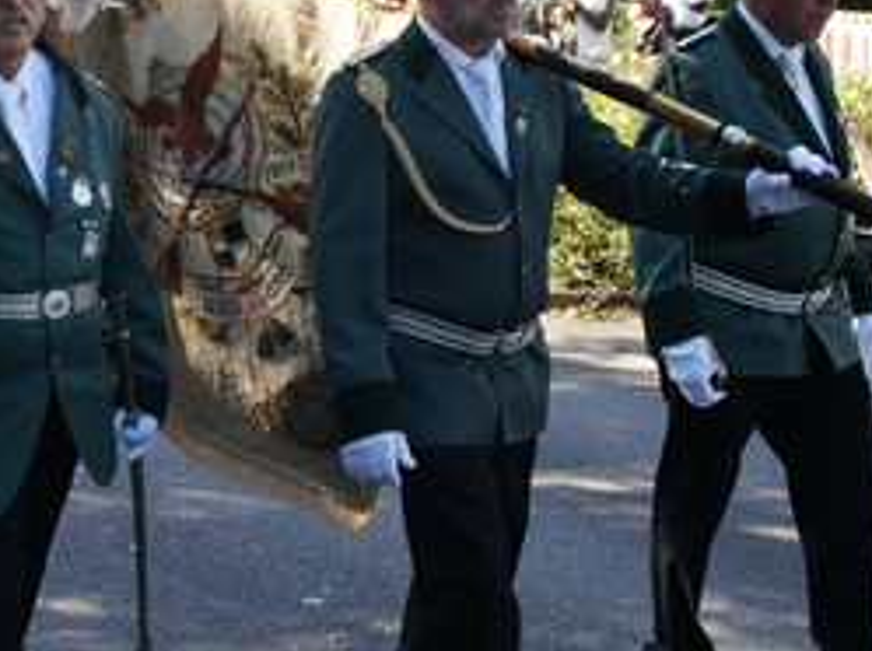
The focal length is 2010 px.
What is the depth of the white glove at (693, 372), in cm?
430.0
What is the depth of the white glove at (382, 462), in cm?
336.0
